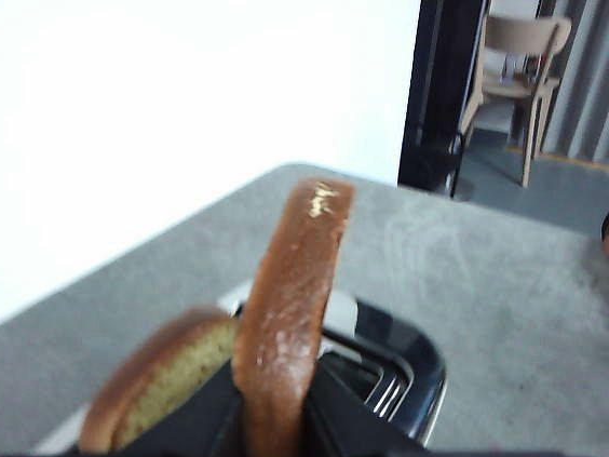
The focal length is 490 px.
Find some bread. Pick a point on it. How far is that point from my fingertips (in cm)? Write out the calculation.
Where the fingertips would meet: pixel (271, 358), depth ≈ 13.3 cm
Bread: pixel (279, 332), depth ≈ 9.5 cm
Ahead = object depth - fingertip depth = 9.5 - 13.3 = -3.8 cm
Right of the fingertips ≈ 0.2 cm
Down from the fingertips ≈ -1.3 cm
Total distance = sqrt(ahead^2 + right^2 + down^2) = sqrt((-3.8)^2 + 0.2^2 + (-1.3)^2) = 4.0 cm
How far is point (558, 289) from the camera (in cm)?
64.6
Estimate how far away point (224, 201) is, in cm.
88.6
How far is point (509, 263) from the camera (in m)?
0.699
